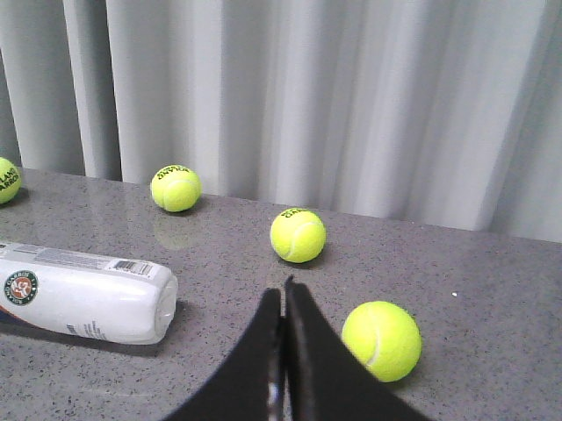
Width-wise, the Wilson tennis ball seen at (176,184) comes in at 6.8 cm.
